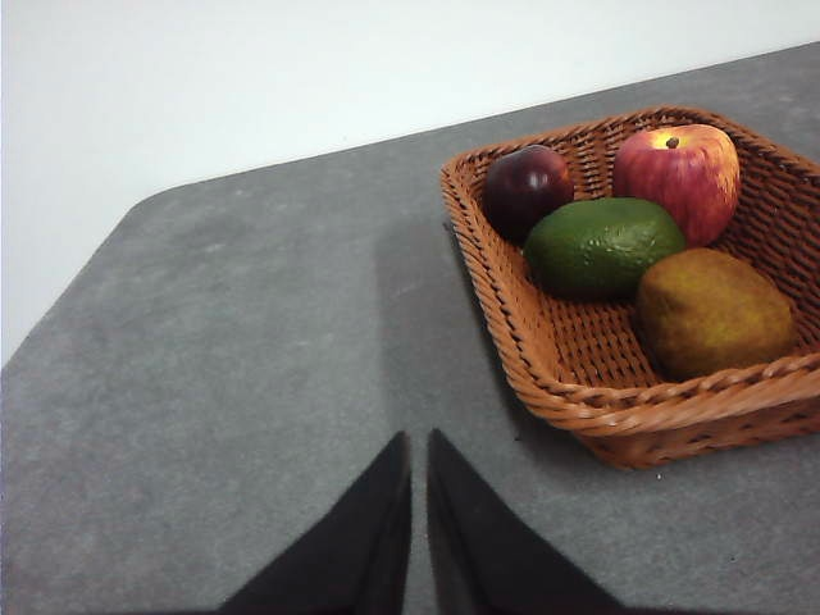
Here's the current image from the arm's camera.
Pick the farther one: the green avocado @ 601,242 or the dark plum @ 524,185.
It would be the dark plum.

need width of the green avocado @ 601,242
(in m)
My estimate is 0.056 m.

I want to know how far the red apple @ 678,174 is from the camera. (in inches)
The red apple @ 678,174 sits about 12.8 in away.

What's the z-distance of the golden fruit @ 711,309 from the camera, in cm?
About 24.6 cm.

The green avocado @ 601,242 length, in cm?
I'd say 8.5 cm.

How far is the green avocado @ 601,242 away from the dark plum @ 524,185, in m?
Somewhere around 0.090 m.

